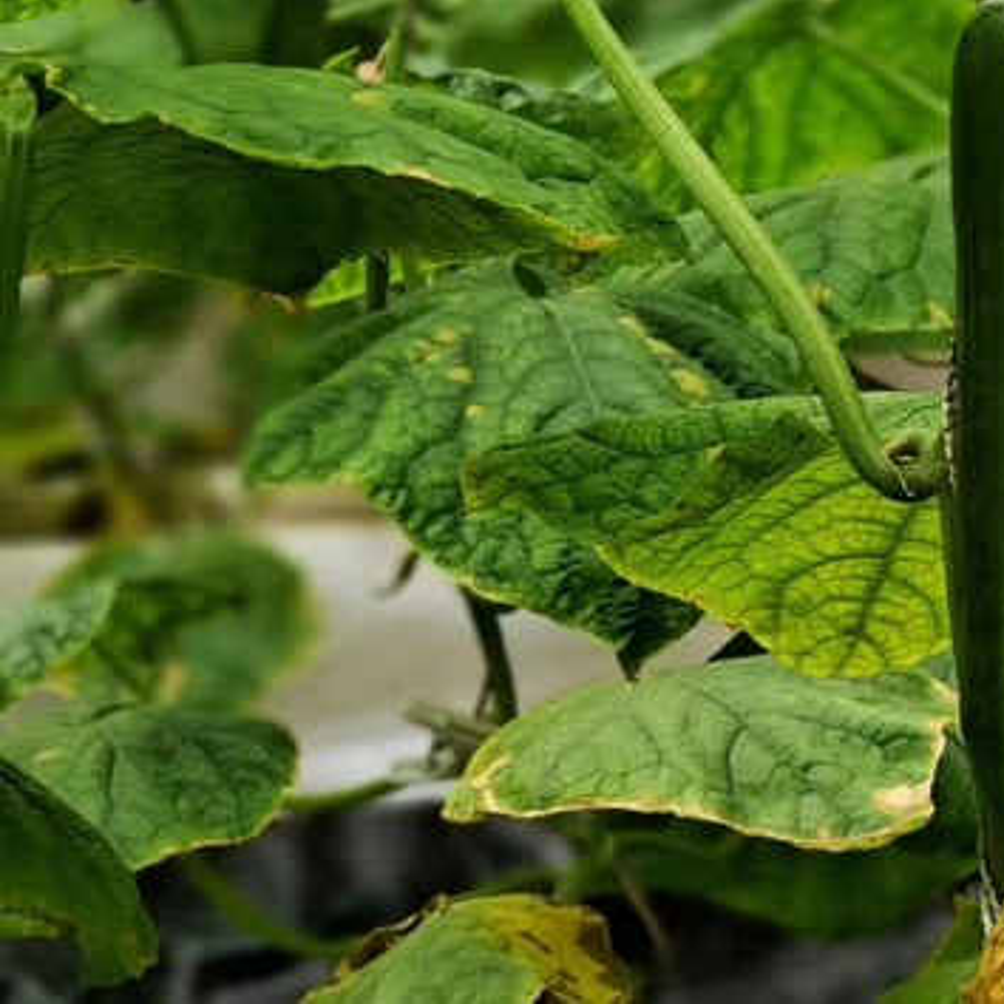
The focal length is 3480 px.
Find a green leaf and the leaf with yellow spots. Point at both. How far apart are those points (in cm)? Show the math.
Green leaf: pixel (883, 560), depth ≈ 83.1 cm
Leaf with yellow spots: pixel (307, 180), depth ≈ 85.0 cm
Offset across the image ≈ 16.8 cm
Depth offset = 85.0 − 83.1 = 1.9 cm
Total distance = √(offset across the image² + depth offset²) = √(16.8² + 1.9²) = 16.9 cm
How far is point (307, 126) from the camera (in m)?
0.761
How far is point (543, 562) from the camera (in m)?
0.888
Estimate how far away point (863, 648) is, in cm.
84.3
